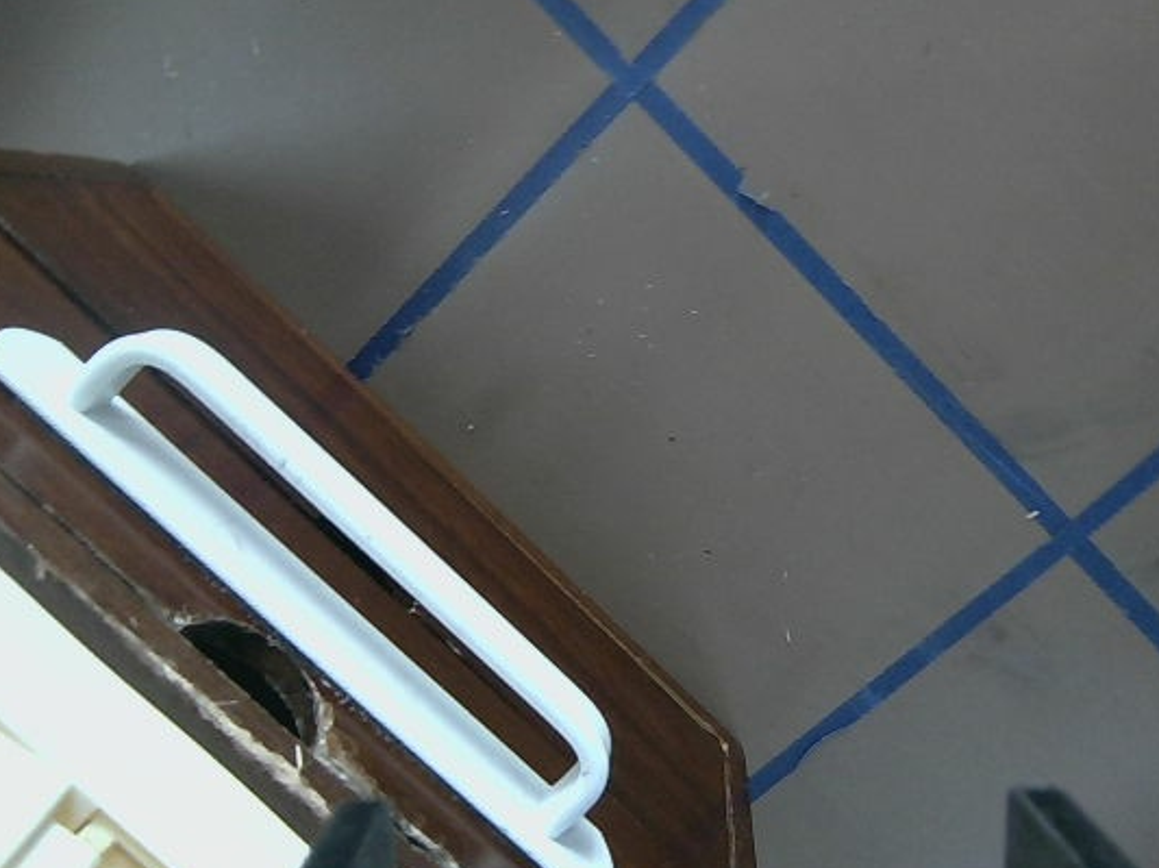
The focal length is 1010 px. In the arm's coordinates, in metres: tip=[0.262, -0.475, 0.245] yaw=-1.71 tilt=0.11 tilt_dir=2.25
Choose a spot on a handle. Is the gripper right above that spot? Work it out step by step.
Handle: pixel (75, 392)
Where the gripper would land: (699, 476)
Gap right in the picture ≈ -0.149 m
Gap up in the picture ≈ 0.058 m
Picture right, in the arm's axes = (cos(yaw), sin(yaw)) = (cos(-1.71), sin(-1.71)) = (-0.139, -0.990)
Picture up, in the arm's axes = (-sin(yaw), cos(yaw)) = (0.990, -0.139)
Move = gap right × picture right + gap up × picture up = -0.149 × (-0.139, -0.990) + 0.058 × (0.990, -0.139) = (0.078, 0.139) m
Goal = tip + move = (0.262, -0.475) + (0.078, 0.139) = (0.340, -0.336) m
Distance to move = √(0.078² + 0.139²) = 0.159 m
Lined up (within 0.02 m)? 0.159 ≥ 0.02, so no
